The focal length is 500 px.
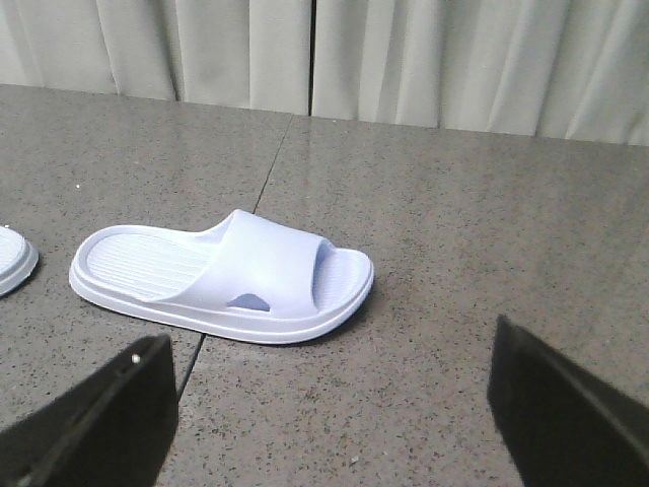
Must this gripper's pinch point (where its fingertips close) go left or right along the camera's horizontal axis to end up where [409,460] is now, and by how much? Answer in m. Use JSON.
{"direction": "right", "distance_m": 0.050}

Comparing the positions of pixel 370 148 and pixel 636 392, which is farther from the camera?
pixel 370 148

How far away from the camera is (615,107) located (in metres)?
0.694

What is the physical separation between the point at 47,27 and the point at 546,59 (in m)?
0.684

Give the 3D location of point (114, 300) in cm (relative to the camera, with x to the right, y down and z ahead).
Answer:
(-15.7, 5.2, 38.0)

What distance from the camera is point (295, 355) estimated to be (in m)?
0.365

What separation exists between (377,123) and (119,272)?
456 mm

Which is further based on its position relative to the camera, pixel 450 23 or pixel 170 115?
pixel 170 115

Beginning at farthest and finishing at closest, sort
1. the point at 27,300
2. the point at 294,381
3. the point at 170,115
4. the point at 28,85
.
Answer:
1. the point at 28,85
2. the point at 170,115
3. the point at 27,300
4. the point at 294,381

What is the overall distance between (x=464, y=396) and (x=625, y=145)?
0.548 m

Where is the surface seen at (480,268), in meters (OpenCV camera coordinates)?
(0.146, 0.034, 0.460)

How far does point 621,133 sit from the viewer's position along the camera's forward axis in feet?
2.350

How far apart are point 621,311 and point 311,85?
48.6cm

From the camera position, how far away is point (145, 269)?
0.396 metres

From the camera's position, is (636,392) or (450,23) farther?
(450,23)

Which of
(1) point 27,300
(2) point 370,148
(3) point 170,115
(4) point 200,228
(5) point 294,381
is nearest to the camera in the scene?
(5) point 294,381

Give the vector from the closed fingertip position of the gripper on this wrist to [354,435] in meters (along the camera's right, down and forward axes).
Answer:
(0.018, 0.096, 0.198)

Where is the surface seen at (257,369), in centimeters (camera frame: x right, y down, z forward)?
(-4.5, 9.7, 35.2)

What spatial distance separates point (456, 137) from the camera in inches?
27.76

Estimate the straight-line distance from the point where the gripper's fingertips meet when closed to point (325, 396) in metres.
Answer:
0.234

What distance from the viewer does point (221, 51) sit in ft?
2.332

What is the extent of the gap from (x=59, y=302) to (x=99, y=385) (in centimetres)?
35.1

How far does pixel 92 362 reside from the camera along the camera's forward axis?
1.150 ft

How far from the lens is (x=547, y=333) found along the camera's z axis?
1.303 feet

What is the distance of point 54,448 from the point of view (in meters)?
0.071

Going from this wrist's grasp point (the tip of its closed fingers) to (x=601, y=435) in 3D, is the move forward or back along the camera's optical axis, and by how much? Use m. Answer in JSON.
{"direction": "back", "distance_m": 0.044}

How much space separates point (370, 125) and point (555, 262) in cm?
34.2
